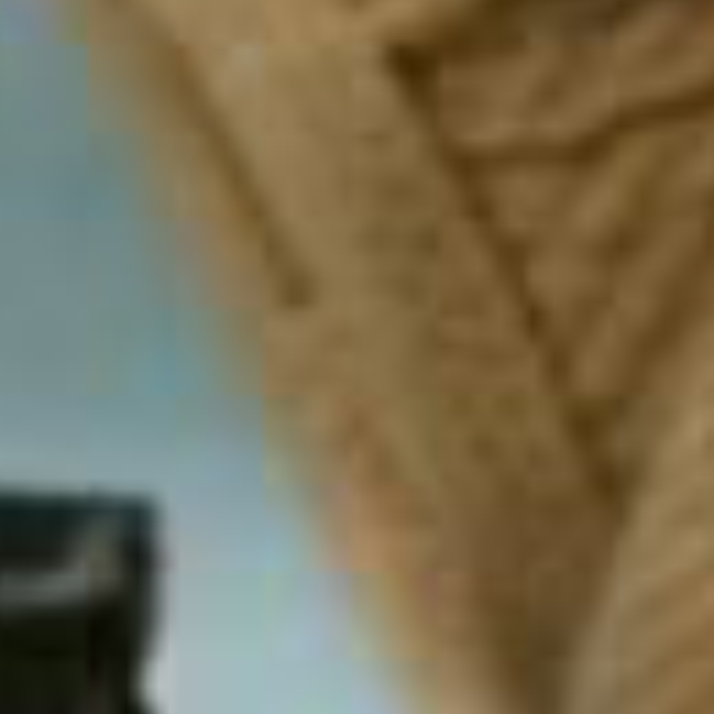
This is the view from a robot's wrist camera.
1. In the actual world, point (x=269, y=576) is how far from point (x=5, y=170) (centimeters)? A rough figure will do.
My estimate is 3cm.
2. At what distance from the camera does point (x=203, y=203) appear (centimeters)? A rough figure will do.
Close to 9cm.
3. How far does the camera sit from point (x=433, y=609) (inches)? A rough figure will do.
The camera is 4in from point (x=433, y=609).
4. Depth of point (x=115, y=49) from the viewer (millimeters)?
About 84mm.
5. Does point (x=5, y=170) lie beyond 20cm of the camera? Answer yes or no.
No
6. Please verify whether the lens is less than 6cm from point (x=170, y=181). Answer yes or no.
No
